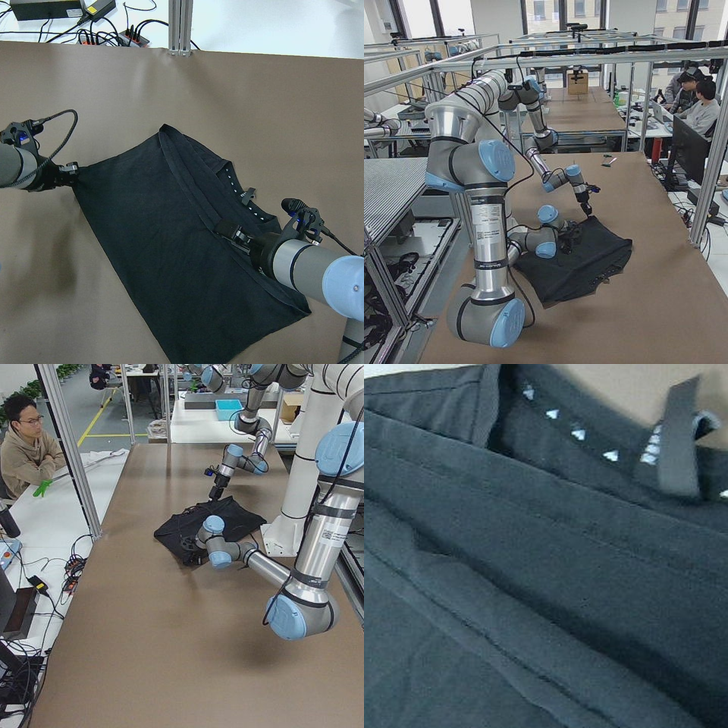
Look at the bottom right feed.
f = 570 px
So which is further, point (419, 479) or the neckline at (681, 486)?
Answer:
Point (419, 479) is further.
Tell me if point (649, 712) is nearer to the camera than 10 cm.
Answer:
No.
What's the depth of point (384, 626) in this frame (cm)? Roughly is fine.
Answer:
It's roughly 32 cm from the lens.
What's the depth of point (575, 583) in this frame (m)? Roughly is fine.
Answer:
It's 0.26 m away.
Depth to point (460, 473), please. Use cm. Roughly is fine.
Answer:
30 cm, roughly.
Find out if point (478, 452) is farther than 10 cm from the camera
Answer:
Yes.
